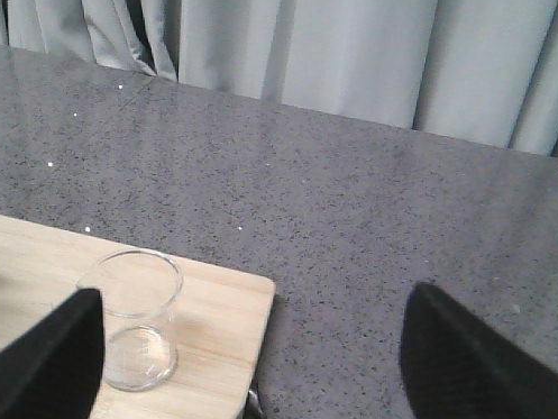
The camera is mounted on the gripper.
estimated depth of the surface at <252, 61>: 26.1 inches
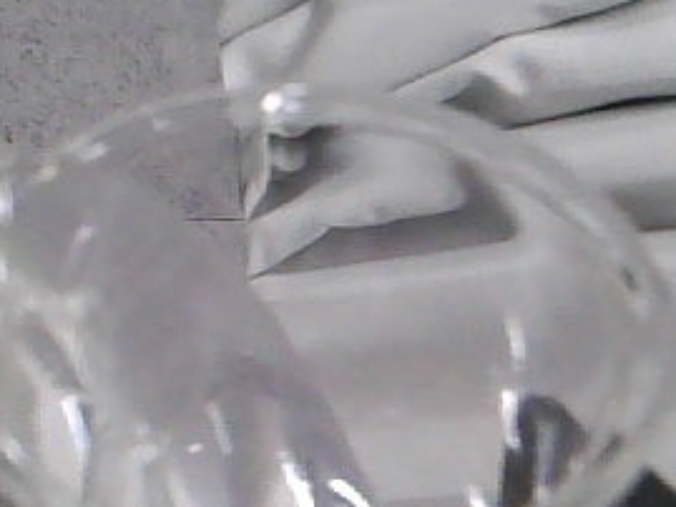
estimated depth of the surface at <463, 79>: 20.0 inches
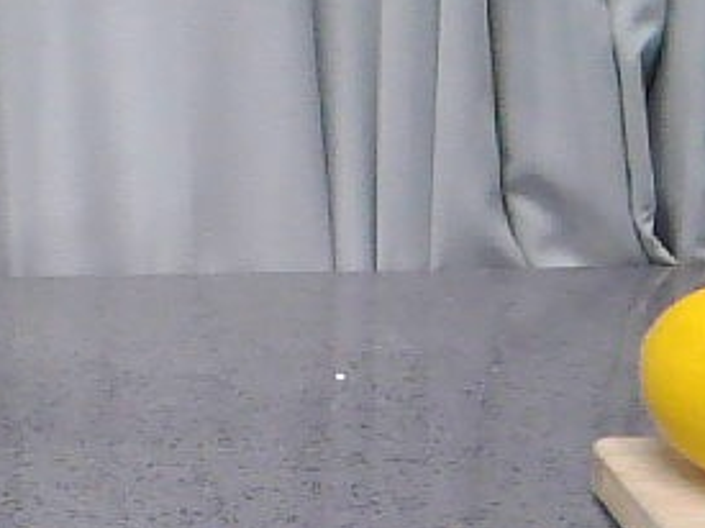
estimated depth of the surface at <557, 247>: 31.5 inches
